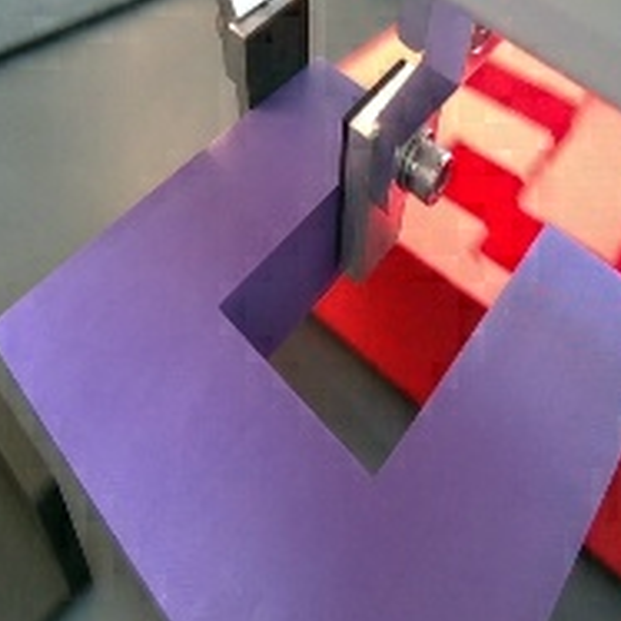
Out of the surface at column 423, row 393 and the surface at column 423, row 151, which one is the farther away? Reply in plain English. Farther: the surface at column 423, row 393
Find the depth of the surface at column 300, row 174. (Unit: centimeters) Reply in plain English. It's 13.6cm away.
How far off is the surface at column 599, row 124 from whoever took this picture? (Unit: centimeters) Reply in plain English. 26.3cm, roughly.
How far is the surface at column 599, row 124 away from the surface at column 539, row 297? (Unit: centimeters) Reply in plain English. It's about 18.3cm.
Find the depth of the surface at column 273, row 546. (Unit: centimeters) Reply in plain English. Approximately 9.0cm.
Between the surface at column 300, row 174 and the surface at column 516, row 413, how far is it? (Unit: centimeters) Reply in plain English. roughly 6.8cm
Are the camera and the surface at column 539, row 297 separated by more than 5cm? Yep
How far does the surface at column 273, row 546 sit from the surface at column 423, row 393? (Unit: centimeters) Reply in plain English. Roughly 12.7cm in a straight line.
